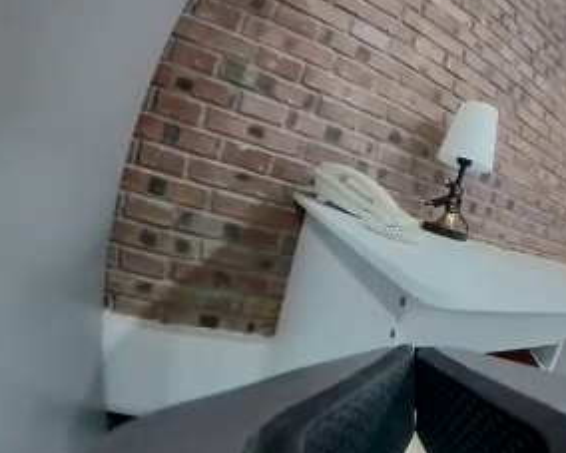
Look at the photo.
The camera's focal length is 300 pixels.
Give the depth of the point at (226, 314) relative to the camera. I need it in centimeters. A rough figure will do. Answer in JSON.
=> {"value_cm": 79}
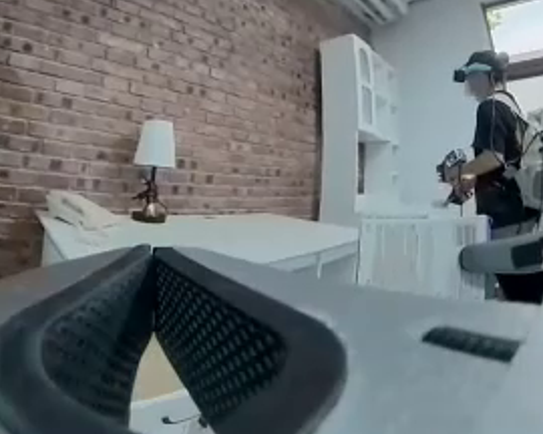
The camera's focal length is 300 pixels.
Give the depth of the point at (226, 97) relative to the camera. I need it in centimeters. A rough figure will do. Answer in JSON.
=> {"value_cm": 144}
